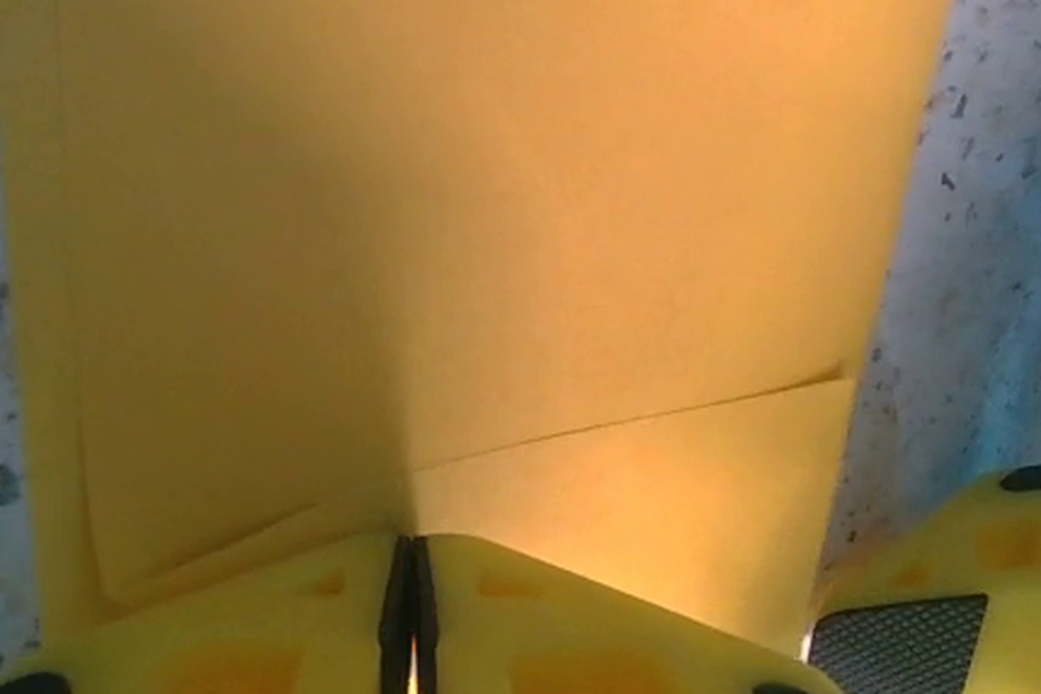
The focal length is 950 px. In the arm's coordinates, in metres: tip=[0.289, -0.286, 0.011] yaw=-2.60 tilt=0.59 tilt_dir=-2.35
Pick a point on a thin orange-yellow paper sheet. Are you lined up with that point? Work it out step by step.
Thin orange-yellow paper sheet: at (471, 6)
Where the gripper would land: (404, 570)
Error right in the picture ≈ 0.007 m
Error up in the picture ≈ 0.054 m
Picture right, in the arm's axes = (cos(yaw), sin(yaw)) = (cos(-2.60), sin(-2.60)) = (-0.857, -0.516)
Picture up, in the arm's axes = (-sin(yaw), cos(yaw)) = (0.516, -0.857)
Move = error right × picture right + error up × picture up = 0.007 × (-0.857, -0.516) + 0.054 × (0.516, -0.857) = (0.022, -0.050) m
New position = tip + move = (0.289, -0.286) + (0.022, -0.050) = (0.311, -0.336) m
Length of the move = √(0.022² + (-0.050)²) = 0.055 m
Lined up (within 0.02 m)? 0.055 ≥ 0.02, so no
